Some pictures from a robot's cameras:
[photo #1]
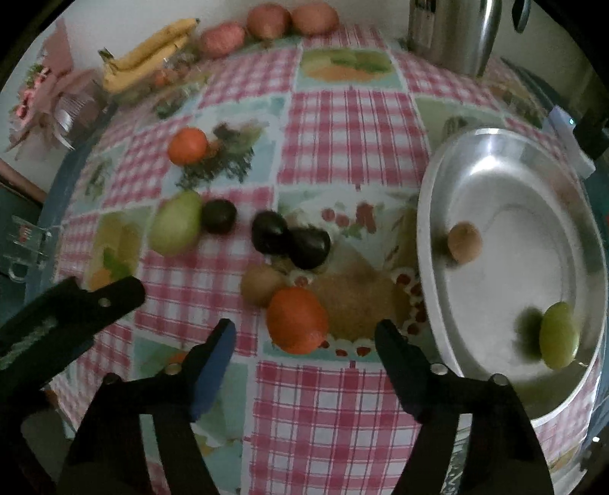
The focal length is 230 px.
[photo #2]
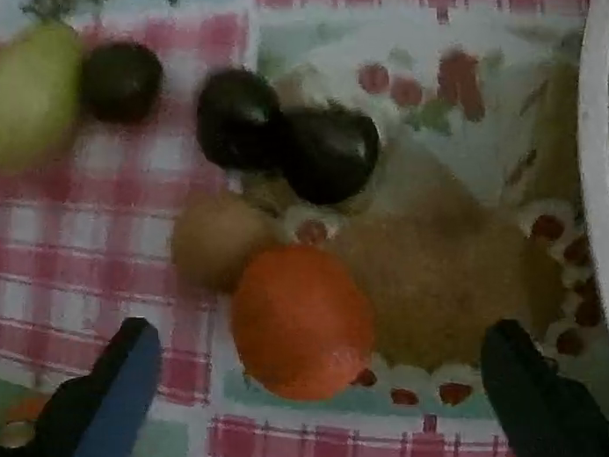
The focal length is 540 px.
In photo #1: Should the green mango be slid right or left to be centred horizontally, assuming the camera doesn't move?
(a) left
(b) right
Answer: b
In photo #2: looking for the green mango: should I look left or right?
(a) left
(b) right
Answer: a
